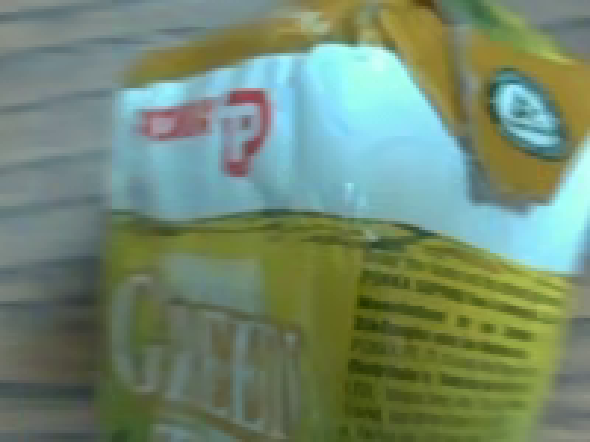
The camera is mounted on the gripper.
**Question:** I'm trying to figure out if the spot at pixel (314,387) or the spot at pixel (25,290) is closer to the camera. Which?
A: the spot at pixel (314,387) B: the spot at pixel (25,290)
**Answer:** A: the spot at pixel (314,387)

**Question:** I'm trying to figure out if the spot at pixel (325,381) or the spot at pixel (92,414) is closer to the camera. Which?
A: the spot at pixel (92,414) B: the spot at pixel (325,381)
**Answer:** B: the spot at pixel (325,381)

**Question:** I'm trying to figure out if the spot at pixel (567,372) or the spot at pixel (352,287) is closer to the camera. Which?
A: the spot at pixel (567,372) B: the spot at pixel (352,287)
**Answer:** B: the spot at pixel (352,287)

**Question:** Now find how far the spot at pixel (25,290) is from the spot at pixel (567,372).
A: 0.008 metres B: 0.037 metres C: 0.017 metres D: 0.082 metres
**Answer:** D: 0.082 metres

